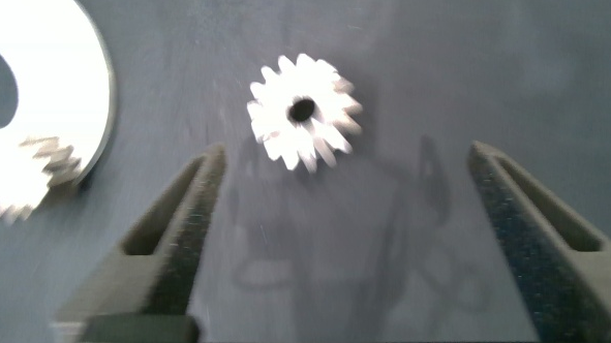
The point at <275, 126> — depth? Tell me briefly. Roughly 16 centimetres from the viewpoint.
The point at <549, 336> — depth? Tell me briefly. Roughly 8 centimetres from the viewpoint.
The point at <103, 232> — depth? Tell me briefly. Roughly 20 centimetres from the viewpoint.
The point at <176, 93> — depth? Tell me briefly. Roughly 18 centimetres from the viewpoint.
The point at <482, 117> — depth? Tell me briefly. Roughly 18 centimetres from the viewpoint.
